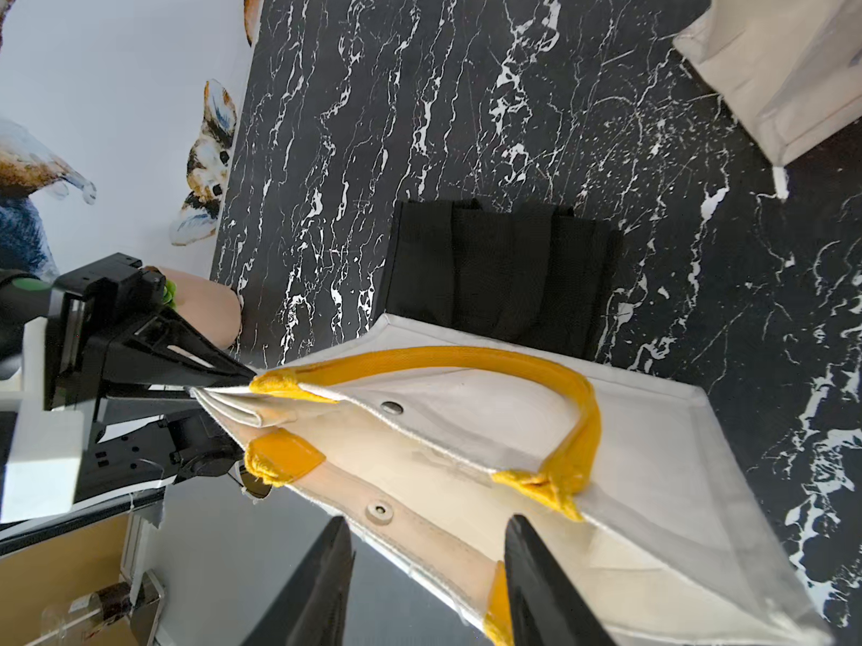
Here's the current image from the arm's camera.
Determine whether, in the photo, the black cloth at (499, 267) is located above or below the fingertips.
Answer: The black cloth at (499, 267) appears above the fingertips in the photo.
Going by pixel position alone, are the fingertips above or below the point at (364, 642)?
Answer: In the 2D image, the fingertips are above the point at (364, 642).
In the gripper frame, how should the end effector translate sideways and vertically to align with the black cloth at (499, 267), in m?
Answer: To center the black cloth at (499, 267) on the tool axis, the gripper moves 0.072 metres right and 0.032 metres down.
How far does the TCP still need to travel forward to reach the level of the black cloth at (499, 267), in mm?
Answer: In the gripper's forward direction, the gap from the tips to the black cloth at (499, 267) measures 312 millimetres.
